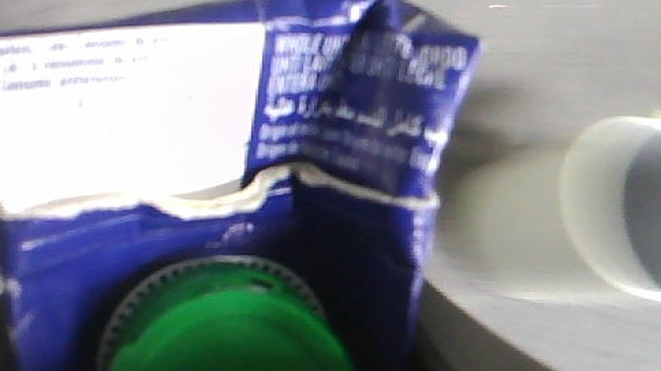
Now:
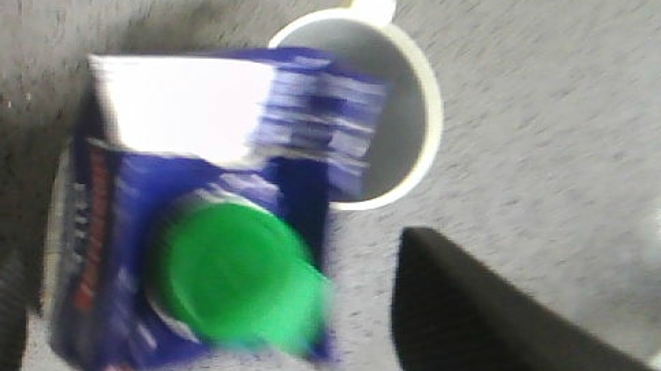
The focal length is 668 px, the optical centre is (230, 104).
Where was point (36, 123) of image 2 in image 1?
hidden
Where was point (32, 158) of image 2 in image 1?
hidden
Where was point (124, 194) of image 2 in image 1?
moved
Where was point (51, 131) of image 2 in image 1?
hidden
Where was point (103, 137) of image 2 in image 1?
moved
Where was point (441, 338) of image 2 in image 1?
on the gripper
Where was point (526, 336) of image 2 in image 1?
on the gripper
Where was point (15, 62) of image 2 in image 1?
hidden
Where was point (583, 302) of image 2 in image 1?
out of view
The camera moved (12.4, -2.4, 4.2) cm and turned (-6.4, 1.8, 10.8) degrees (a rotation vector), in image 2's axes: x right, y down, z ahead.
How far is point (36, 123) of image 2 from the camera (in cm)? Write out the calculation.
Match in image 1: hidden, so can't triangulate
Depth ≈ 34.2 cm
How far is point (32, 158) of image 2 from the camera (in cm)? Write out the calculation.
Match in image 1: hidden, so can't triangulate
Depth ≈ 33.7 cm
